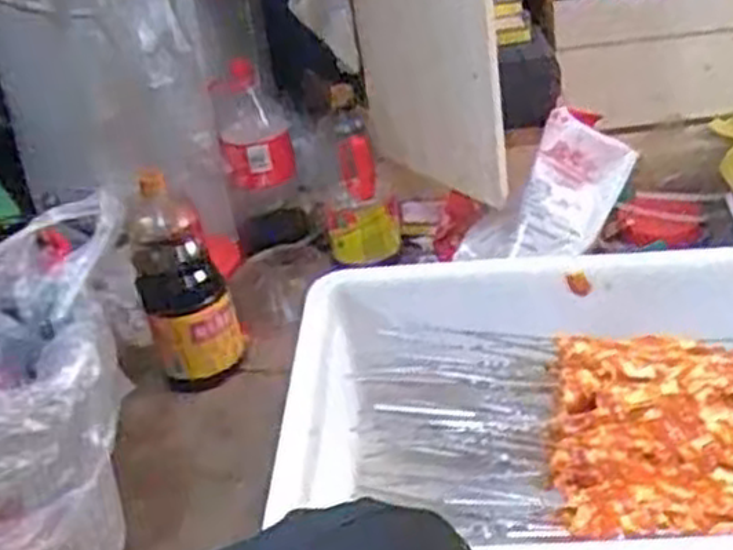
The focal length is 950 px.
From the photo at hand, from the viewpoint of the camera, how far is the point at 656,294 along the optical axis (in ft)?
2.250

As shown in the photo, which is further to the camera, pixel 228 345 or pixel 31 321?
pixel 228 345

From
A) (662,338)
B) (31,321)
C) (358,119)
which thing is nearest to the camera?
(662,338)

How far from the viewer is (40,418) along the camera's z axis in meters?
0.817

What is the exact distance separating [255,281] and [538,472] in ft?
2.654

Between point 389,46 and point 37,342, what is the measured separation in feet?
2.116

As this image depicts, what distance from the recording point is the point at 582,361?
2.151 ft

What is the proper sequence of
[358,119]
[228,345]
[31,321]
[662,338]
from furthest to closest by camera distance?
[358,119]
[228,345]
[31,321]
[662,338]

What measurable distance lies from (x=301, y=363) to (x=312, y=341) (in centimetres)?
2.6

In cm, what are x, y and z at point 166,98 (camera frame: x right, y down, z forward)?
(-26.5, -23.4, 127.3)

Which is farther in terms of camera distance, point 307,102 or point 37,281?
point 307,102

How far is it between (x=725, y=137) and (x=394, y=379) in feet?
2.999

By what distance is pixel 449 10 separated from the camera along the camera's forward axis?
126.2cm

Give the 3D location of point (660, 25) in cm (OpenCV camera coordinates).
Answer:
(43.1, -36.5, 135.0)

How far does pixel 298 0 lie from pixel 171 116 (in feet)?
0.798

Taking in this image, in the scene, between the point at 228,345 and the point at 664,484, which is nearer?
the point at 664,484

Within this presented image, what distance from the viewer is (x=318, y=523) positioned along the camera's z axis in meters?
0.387

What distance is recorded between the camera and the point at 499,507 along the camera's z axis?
2.057 ft

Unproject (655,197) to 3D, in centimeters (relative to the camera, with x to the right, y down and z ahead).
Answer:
(43.5, -11.6, 140.3)

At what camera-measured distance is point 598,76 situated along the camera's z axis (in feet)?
4.487

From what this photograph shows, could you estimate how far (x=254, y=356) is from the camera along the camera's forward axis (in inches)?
47.70

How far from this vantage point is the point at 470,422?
67.4 cm

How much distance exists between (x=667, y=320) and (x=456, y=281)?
0.518 ft
